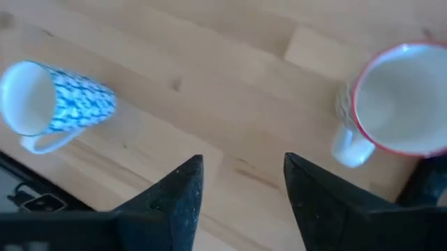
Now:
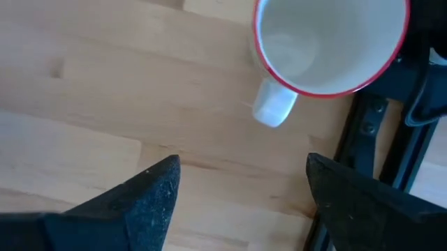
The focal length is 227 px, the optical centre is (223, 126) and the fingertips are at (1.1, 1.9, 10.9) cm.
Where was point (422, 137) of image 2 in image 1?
out of view
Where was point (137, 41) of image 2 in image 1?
[241, 76]
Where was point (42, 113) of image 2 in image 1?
[156, 113]
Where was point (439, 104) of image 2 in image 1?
out of view
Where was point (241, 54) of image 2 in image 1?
[325, 103]
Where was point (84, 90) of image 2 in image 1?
[191, 103]
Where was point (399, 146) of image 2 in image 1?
out of view
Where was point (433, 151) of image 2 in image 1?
out of view
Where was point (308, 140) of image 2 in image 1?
[370, 184]
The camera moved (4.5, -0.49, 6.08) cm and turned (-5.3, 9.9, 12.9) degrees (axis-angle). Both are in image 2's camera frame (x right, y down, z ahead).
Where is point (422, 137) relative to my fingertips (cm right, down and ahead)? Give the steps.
Same point in image 1: out of view, so can't triangulate
Estimated depth ≈ 21.7 cm
Right of the camera ≈ 19.4 cm
Down from the camera ≈ 1.1 cm
Offset = (right, down, depth) - fingertips = (19.4, 1.1, 21.7) - (1.1, 1.9, 10.9) = (18.3, -0.8, 10.8) cm
Would the fingertips close on that exact spot? no
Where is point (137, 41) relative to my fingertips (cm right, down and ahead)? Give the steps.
Same point in image 1: (241, 76)
Lens distortion: small
Corrected for the turn = (241, 76) rotated by (5.3, -9.9, -12.9) degrees = (188, 55)
Disparity in x = 188 - 137 = 51 px
Pixels from centre = 188 - 223 = -35 px
Depth = (focal length × move right - pixels from centre × move ahead) / disparity = (227 × 4.5 - (-35) × 6.08) / 51 = (1021.5 - (-212.8)) / 51 = 1234.3 / 51 = 24.2 cm
Right of the camera = (x - centre x) × depth / focal length = (137 - 223) × 24.2 / 227 = -9.2 cm
Down from the camera = (y - centre y) × depth / focal length = (41 - 126) × 24.2 / 227 = -9.1 cm
Offset = (right, down, depth) - fingertips = (-9.2, -9.1, 24.2) - (1.1, 1.9, 10.9) = (-10.3, -11.0, 13.3) cm
Would the fingertips close on that exact spot? no
